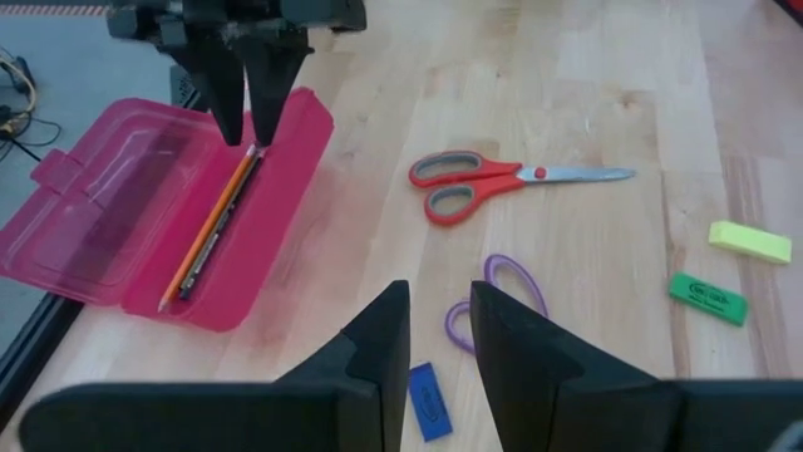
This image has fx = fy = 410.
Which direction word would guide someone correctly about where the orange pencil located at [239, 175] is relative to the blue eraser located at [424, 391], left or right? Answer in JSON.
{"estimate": "left"}
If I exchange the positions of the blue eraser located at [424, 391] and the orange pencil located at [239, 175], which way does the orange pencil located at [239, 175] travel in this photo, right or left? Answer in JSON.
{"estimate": "right"}
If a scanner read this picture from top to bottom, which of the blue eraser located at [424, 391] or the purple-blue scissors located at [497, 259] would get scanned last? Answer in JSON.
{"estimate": "the blue eraser"}
